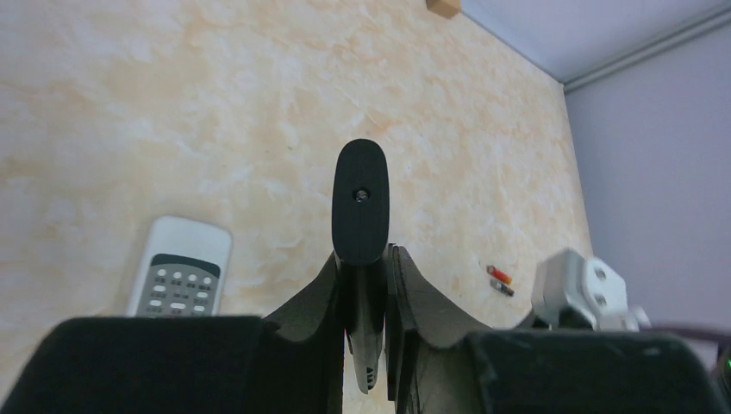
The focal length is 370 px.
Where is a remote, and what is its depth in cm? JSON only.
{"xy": [178, 282], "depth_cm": 24.5}
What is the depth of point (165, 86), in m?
0.283
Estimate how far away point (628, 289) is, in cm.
71.4
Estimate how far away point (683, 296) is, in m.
0.649
